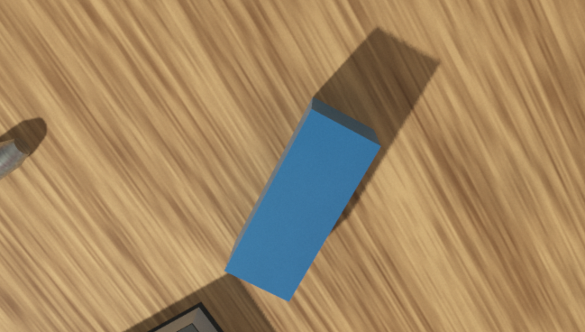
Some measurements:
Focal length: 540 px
> How far into the scene is the block at column 302, row 199, counting from the camera?
1. 203 mm 2. 318 mm
1
> Checking: how far is the surface at column 204, row 197 from my camera right now?
1. 235 mm 2. 483 mm 3. 115 mm 4. 56 mm
1
> Give an estimate of the distance between the surface at column 366, row 302 and the block at column 302, row 199.
1. 148 mm 2. 73 mm
2
